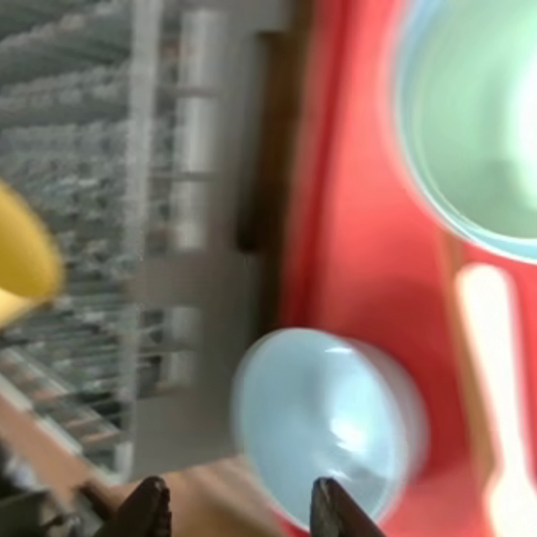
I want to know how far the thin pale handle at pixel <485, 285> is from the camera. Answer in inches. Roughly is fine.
around 11 inches

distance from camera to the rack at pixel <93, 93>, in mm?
around 497 millimeters

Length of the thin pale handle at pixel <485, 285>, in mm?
around 103 millimeters

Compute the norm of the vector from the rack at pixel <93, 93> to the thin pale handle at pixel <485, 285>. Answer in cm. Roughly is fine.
around 39 centimeters

